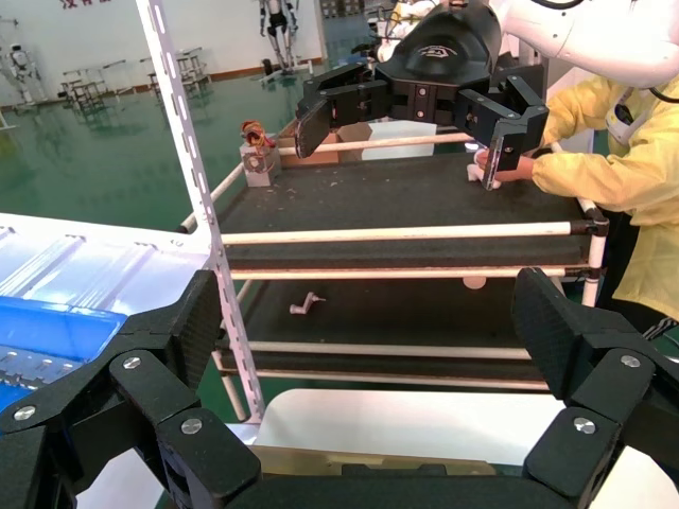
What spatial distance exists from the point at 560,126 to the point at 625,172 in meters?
0.703

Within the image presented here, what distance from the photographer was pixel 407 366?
1370mm

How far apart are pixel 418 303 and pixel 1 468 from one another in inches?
58.40

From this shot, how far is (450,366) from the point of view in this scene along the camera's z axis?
1340 mm

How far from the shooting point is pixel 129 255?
2.170 ft

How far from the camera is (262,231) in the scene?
1.294 meters

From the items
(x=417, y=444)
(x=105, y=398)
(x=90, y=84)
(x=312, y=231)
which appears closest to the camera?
(x=105, y=398)

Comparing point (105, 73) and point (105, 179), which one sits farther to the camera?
point (105, 73)

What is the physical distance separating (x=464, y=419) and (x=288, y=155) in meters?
1.275

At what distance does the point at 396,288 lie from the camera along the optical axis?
161.2 cm

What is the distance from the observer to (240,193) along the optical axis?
1596 mm

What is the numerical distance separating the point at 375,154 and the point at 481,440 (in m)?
1.282

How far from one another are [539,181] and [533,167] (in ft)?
0.182

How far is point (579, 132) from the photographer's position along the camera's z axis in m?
1.861

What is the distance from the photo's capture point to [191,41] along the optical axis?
7.317m

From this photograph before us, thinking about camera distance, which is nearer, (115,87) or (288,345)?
(288,345)

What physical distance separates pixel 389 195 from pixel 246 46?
689.8 centimetres

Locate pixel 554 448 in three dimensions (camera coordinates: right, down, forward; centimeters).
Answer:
(3.7, 3.4, 8.0)

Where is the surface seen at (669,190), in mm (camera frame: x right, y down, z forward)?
(876, -170, 1217)

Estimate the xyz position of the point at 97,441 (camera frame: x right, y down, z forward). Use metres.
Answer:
(-0.053, 0.041, 0.100)

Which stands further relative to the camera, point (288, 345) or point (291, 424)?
point (288, 345)

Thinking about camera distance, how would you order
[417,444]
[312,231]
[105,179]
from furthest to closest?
[105,179] → [312,231] → [417,444]

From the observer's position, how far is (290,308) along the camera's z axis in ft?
5.272
